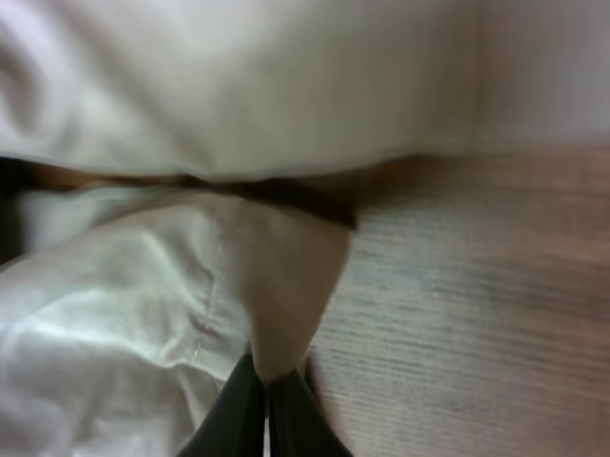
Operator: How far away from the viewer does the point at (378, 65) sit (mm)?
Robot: approximately 100mm
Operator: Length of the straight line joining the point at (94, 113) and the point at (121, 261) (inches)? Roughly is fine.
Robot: approximately 2in
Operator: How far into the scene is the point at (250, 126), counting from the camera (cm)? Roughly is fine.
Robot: approximately 11cm
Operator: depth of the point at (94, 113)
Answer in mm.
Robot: approximately 121mm
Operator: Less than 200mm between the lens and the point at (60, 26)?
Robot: yes
